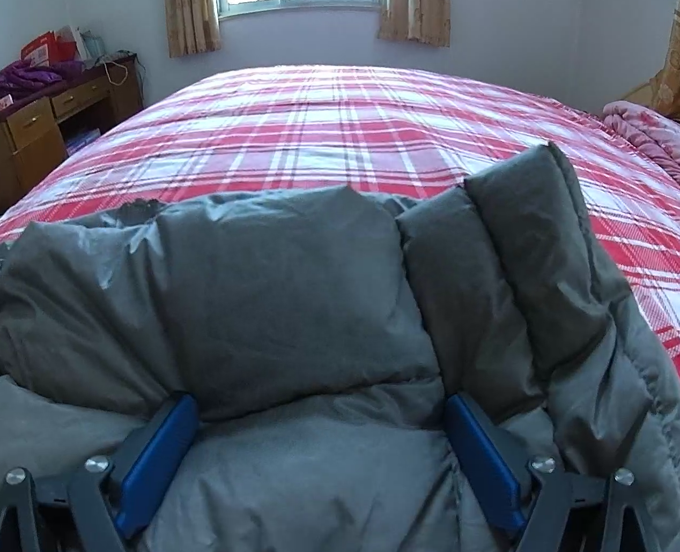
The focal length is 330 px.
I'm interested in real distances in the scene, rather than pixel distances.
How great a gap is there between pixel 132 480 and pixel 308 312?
0.235 ft

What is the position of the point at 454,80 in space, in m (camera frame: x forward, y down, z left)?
(0.900, -0.647, -0.380)

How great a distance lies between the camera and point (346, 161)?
29.7 cm

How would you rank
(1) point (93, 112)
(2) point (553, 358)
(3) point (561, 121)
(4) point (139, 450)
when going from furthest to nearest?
(1) point (93, 112), (3) point (561, 121), (2) point (553, 358), (4) point (139, 450)

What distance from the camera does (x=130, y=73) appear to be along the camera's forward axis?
1.47 m

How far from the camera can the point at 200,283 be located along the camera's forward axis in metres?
0.10

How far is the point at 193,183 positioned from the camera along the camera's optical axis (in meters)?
0.27

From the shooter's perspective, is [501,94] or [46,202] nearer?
[46,202]

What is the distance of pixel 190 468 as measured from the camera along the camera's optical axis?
7.9cm

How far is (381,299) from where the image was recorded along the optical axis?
0.360ft

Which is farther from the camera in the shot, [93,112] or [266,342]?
[93,112]

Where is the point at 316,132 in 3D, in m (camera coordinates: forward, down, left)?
(0.364, -0.170, 0.025)

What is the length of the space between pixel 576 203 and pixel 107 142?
611 millimetres

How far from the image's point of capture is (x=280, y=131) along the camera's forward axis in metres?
0.37

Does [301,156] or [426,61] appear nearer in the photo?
[301,156]

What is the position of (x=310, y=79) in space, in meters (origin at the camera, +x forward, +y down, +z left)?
(0.716, -0.493, 0.066)

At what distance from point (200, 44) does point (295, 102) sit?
5.263 feet

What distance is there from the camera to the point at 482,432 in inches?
3.25

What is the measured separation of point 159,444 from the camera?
0.238 feet

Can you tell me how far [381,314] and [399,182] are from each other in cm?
18.8

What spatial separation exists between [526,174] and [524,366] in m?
0.07

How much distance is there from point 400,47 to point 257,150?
5.835ft

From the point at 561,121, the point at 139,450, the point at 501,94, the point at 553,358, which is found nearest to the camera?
the point at 139,450
